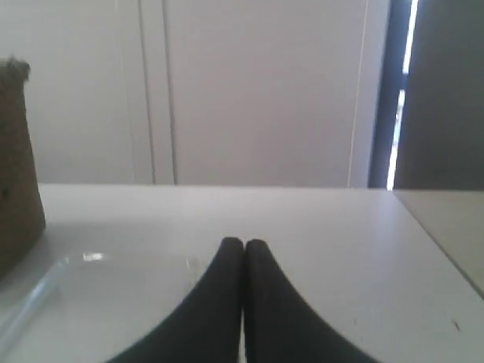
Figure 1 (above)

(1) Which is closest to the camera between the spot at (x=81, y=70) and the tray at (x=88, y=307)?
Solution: tray at (x=88, y=307)
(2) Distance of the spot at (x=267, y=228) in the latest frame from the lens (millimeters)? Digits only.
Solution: 609
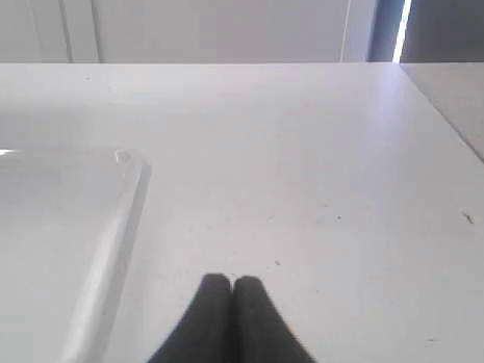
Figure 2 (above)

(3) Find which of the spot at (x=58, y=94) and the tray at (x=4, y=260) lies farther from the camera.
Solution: spot at (x=58, y=94)
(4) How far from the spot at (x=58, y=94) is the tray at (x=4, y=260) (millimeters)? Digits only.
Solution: 309
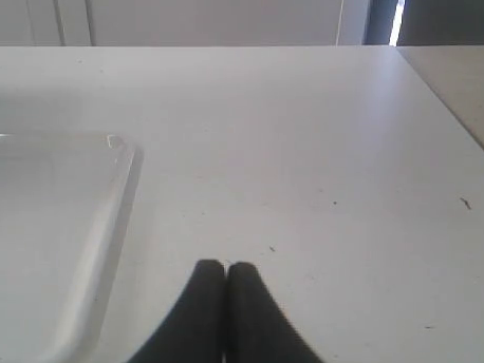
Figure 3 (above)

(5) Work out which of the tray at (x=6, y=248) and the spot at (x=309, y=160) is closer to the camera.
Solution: tray at (x=6, y=248)
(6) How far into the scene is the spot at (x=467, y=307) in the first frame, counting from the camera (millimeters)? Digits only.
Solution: 439
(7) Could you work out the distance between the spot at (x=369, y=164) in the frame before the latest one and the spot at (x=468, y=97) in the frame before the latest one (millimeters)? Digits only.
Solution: 217
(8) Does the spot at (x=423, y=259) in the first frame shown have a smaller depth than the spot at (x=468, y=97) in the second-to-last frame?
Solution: Yes
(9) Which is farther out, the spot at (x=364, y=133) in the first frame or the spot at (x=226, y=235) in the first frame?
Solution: spot at (x=364, y=133) in the first frame
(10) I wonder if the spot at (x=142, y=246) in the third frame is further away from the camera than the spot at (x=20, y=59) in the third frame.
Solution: No
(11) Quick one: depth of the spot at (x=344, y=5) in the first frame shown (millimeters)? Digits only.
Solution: 894
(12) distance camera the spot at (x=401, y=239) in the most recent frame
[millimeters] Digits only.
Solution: 389
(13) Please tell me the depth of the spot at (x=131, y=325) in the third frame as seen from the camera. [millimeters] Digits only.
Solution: 318
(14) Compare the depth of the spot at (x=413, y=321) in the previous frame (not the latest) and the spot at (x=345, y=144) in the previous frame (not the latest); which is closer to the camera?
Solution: spot at (x=413, y=321) in the previous frame (not the latest)
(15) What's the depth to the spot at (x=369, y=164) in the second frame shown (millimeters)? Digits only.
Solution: 492
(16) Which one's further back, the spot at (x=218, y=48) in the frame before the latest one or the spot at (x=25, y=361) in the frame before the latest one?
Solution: spot at (x=218, y=48) in the frame before the latest one
